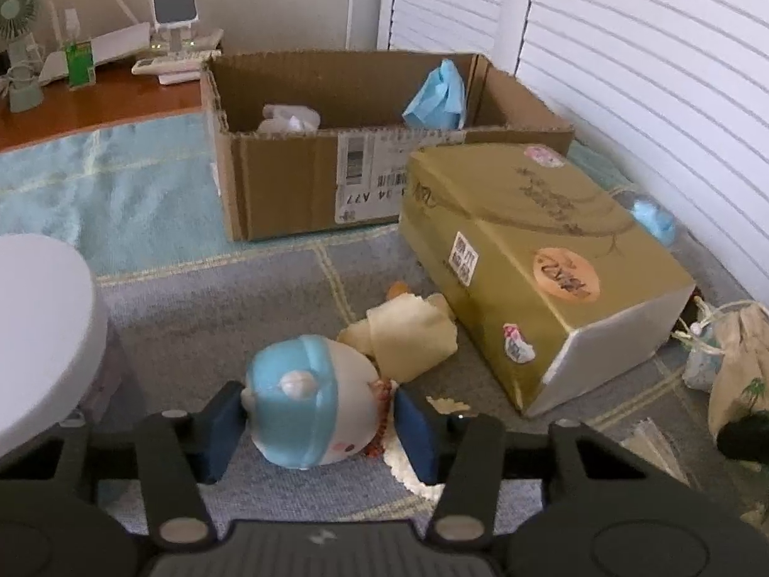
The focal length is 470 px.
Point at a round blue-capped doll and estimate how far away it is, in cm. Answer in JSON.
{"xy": [310, 403], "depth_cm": 13.7}
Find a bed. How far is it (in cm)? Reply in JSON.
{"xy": [201, 298], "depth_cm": 23.2}
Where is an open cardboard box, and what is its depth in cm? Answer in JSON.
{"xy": [290, 185], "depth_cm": 24.0}
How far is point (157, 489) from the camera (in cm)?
7.0
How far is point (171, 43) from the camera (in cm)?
64.8
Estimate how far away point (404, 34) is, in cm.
80.0
